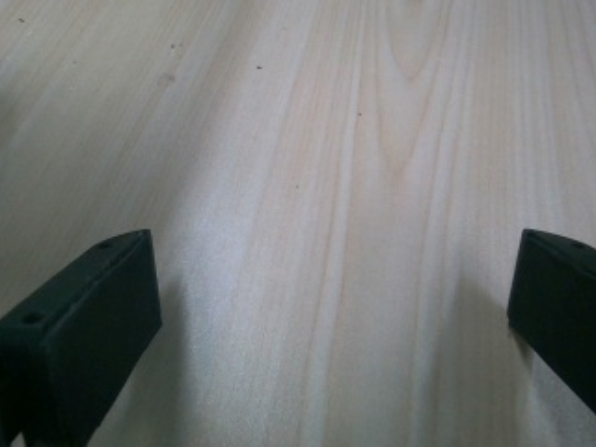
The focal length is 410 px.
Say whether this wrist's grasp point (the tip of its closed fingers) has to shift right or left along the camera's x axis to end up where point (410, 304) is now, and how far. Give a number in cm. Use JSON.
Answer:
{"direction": "right", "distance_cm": 2.0}

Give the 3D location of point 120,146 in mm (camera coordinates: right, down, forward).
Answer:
(-55, -24, 124)

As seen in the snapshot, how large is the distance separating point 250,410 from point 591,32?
180 mm

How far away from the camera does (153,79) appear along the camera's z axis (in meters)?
0.14

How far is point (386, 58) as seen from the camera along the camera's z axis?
0.14m

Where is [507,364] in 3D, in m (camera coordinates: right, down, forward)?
(0.050, 0.034, 0.096)

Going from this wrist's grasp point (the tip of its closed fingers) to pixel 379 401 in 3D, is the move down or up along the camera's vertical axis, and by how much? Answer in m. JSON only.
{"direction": "down", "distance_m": 0.033}

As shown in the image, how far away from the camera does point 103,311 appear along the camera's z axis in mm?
66

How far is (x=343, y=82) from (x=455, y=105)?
1.50 inches

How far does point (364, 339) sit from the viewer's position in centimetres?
9.8

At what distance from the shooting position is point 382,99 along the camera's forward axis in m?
0.14

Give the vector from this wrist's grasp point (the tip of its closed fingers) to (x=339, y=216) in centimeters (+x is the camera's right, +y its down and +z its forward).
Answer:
(0.3, -0.9, 0.0)

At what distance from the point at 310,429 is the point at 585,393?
0.05 meters

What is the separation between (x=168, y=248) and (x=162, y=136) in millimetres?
39

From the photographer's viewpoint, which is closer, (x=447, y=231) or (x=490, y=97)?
(x=447, y=231)

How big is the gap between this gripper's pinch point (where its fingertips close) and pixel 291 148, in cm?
3.5

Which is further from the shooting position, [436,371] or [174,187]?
[174,187]

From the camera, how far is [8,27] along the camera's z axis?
0.15m

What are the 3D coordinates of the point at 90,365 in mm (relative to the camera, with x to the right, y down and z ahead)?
(-32, 22, 62)

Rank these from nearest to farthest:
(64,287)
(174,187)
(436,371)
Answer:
(64,287), (436,371), (174,187)

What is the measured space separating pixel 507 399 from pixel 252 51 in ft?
0.43

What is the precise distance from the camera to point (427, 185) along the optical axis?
120mm

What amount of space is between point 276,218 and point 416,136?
53mm

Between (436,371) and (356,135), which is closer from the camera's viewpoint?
(436,371)

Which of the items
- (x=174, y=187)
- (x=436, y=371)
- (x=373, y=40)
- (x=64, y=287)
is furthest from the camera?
(x=373, y=40)

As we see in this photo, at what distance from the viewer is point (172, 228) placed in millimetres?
111

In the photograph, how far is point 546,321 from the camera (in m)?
0.08
